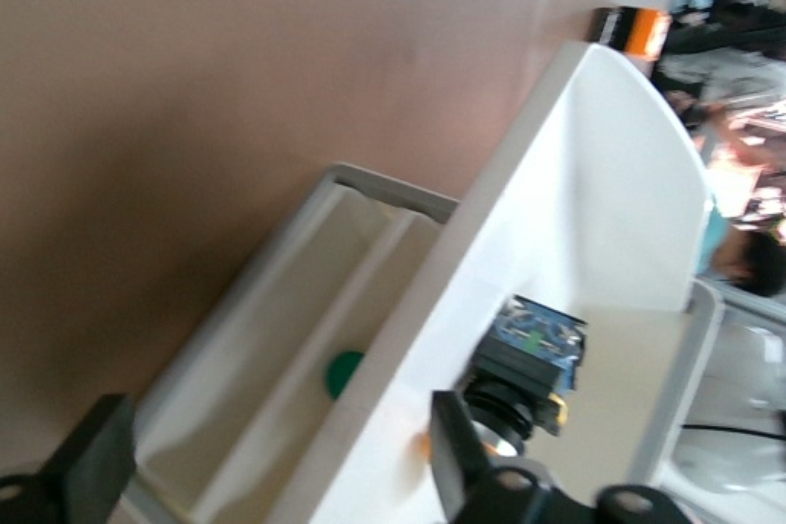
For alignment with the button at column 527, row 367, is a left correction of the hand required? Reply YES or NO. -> NO
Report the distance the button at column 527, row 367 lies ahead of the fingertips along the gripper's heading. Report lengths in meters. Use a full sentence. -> The button at column 527, row 367 lies ahead of the gripper tips, along the gripper axis, by 0.077 m.
